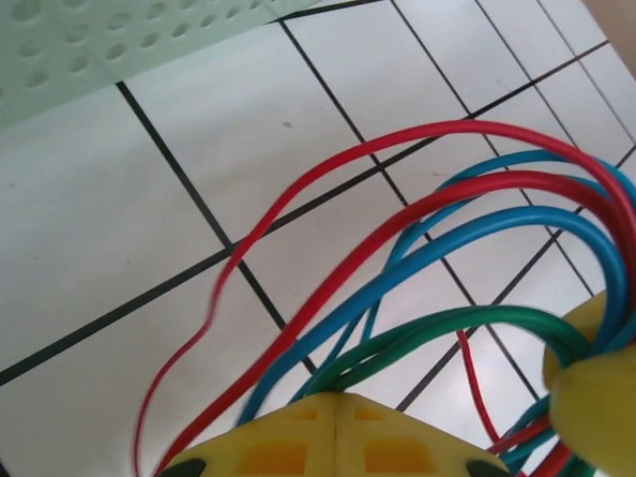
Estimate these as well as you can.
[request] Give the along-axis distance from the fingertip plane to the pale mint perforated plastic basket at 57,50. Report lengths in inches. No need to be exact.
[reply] 3 in
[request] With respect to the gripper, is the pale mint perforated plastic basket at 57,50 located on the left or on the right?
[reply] left
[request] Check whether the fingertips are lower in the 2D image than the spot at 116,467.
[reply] no
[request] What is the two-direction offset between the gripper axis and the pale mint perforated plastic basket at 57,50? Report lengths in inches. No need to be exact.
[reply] left: 4 in, then up: 3 in
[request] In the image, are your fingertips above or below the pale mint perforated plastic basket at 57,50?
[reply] below
